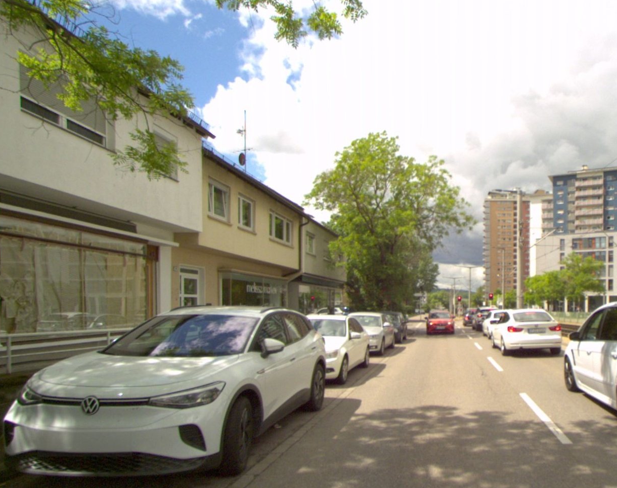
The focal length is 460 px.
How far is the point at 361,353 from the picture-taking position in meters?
11.3

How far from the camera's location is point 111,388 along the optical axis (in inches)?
181

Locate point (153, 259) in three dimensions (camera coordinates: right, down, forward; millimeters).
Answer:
(-4304, 574, 15671)

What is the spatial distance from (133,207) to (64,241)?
1718 mm

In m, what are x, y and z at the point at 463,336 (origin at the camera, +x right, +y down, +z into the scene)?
(8.95, 5.28, 25.24)

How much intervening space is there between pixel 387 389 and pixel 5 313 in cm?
731

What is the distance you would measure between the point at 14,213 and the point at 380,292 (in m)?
20.3

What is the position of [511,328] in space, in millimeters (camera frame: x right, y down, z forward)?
(6012, 2455, 12644)

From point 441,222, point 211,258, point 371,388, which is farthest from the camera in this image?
point 441,222

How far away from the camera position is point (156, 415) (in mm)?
4062

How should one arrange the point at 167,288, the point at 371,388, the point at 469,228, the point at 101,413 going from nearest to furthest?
the point at 101,413
the point at 371,388
the point at 167,288
the point at 469,228

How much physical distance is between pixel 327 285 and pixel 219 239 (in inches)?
696

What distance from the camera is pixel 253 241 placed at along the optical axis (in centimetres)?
2010

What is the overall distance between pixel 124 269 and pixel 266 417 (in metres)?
9.36

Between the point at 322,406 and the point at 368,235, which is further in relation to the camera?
the point at 368,235

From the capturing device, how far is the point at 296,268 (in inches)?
978

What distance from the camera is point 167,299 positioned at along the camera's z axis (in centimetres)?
1606

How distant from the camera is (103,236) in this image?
13.0 m

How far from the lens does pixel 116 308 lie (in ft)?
43.4

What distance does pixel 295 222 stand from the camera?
25.2 metres

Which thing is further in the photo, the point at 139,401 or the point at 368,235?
the point at 368,235

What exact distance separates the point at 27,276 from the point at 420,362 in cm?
946
